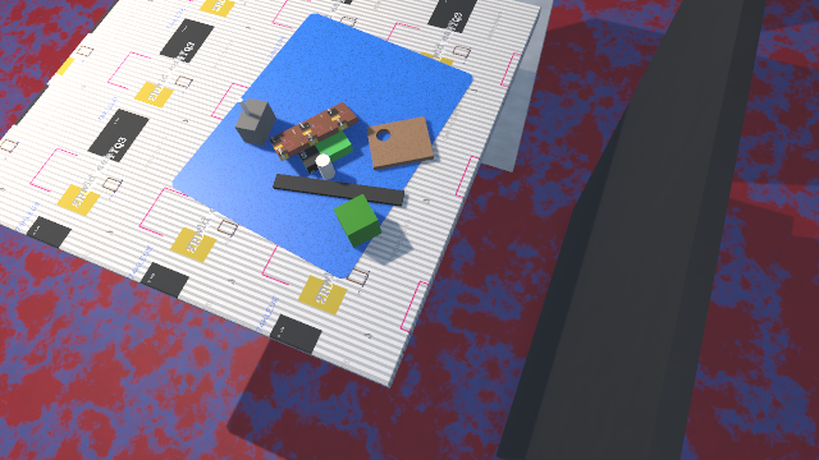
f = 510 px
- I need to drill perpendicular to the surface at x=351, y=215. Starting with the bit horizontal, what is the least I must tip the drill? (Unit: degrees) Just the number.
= 90
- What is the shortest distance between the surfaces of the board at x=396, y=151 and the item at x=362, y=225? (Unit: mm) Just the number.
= 72
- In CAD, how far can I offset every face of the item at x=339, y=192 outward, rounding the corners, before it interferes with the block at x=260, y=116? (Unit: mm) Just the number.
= 68
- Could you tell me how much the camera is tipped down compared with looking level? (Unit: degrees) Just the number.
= 66
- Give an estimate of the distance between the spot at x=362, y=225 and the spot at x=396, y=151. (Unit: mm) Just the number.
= 167
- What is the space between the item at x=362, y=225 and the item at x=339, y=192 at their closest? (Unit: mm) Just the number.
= 12
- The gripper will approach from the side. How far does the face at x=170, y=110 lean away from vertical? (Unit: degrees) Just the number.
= 90
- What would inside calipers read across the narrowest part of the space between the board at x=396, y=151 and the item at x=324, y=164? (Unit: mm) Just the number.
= 66
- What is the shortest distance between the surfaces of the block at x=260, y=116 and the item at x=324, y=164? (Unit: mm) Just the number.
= 122
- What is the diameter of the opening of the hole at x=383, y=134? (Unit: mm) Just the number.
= 25
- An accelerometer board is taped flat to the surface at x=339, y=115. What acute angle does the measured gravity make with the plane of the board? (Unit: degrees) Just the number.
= 65
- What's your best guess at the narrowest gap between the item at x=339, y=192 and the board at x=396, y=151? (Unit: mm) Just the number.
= 34
